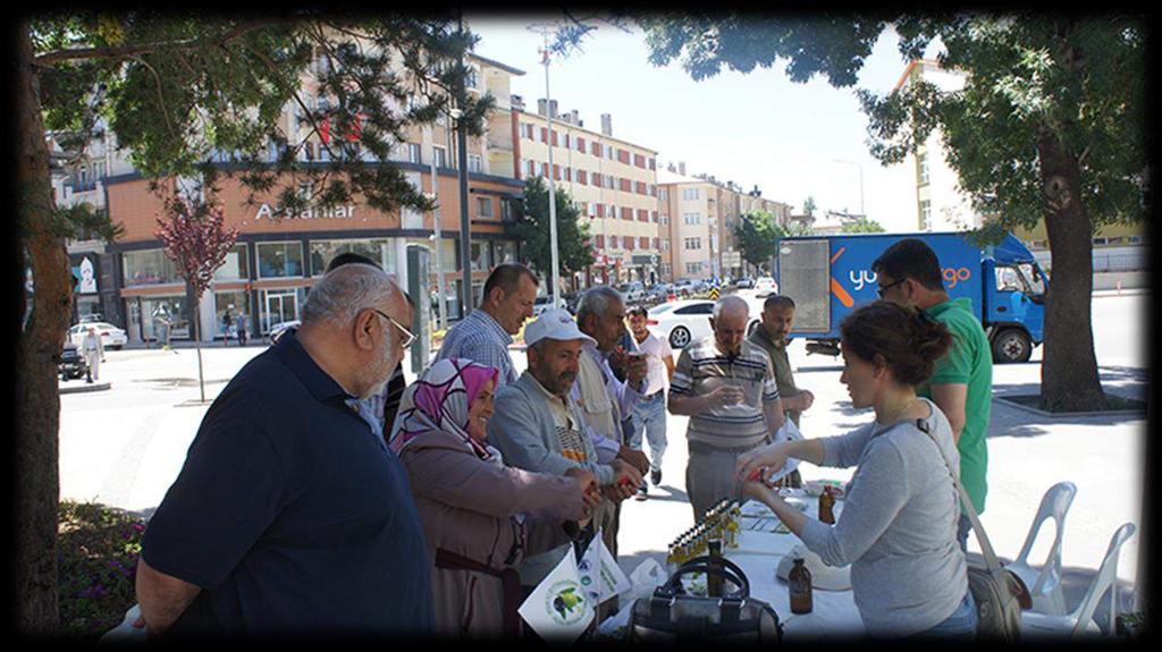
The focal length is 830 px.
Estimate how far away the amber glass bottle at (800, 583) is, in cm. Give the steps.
Opposite edges: (797, 558), (802, 615)
Actual size ≈ 19.6 cm
Size in the image = √((802 − 797)² + (615 − 558)²) = 57 px
Depth = focal length × actual size ÷ size in the image = 830 × 19.6 ÷ 57 = 285.4 cm
